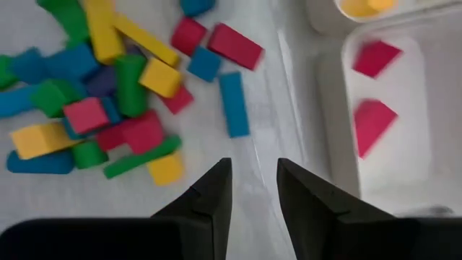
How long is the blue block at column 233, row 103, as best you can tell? 7.4 cm end to end.
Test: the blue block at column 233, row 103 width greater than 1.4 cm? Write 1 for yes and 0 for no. 1
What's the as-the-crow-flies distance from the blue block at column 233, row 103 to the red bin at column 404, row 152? Roughly 22.3 cm.
